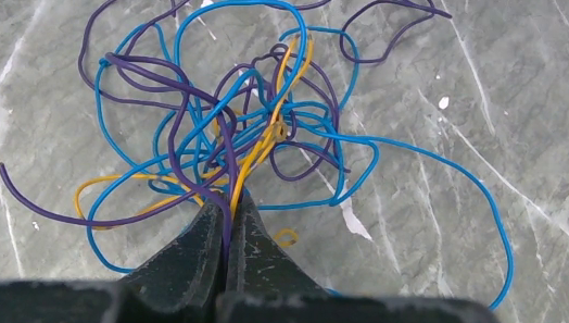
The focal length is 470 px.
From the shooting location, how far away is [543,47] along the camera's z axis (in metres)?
0.29

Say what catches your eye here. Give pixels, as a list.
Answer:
- looping cables (229, 102)

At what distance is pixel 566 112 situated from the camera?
28.3 cm

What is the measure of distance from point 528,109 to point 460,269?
4.09 inches

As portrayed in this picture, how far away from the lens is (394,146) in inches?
10.05

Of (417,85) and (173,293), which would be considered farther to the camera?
(417,85)

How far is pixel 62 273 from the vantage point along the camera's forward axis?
0.21 meters

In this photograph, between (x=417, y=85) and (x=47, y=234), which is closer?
(x=47, y=234)

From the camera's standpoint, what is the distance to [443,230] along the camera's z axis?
250 millimetres

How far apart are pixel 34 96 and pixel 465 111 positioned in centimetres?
22.9

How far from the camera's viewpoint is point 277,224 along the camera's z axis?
0.761 feet

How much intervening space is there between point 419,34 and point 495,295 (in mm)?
148

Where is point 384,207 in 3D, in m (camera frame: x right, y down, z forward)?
(0.051, 0.023, 0.246)

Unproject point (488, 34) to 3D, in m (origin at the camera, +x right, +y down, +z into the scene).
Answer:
(0.121, -0.076, 0.286)

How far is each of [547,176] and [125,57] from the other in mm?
239

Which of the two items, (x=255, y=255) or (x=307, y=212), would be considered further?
(x=307, y=212)

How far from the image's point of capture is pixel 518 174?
0.875 feet

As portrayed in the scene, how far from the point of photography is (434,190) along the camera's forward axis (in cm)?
25.4
